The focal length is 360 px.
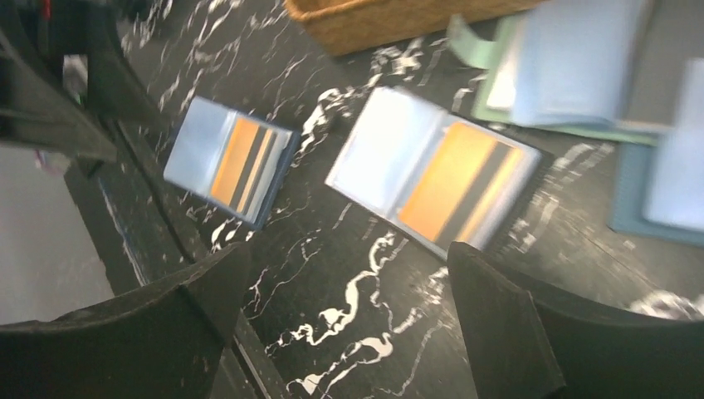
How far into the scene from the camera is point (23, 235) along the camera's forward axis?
56.7 centimetres

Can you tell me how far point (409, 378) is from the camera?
27.4 cm

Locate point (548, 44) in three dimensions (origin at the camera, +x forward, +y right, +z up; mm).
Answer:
(235, 129, 105)

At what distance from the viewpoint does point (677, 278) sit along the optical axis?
212 millimetres

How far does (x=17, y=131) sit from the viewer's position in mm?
256

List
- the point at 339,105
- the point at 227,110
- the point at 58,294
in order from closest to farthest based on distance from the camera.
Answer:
the point at 339,105 < the point at 227,110 < the point at 58,294

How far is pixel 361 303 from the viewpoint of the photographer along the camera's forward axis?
0.982 feet

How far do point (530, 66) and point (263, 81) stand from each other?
0.254 meters

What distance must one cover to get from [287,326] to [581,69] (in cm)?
30.1

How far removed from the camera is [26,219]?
569 millimetres

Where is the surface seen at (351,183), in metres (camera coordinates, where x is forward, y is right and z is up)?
(0.304, -0.001, 0.017)

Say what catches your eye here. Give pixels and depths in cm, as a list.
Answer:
- yellow-orange credit card [241,162]: 35.6 cm
- wicker basket [398,25]: 28.1 cm

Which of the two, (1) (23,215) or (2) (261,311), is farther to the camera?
(1) (23,215)

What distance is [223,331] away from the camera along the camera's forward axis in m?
0.119

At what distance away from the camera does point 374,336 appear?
291 millimetres

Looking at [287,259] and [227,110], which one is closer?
[287,259]

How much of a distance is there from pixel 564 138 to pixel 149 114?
0.362 m

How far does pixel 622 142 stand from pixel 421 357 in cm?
20.2
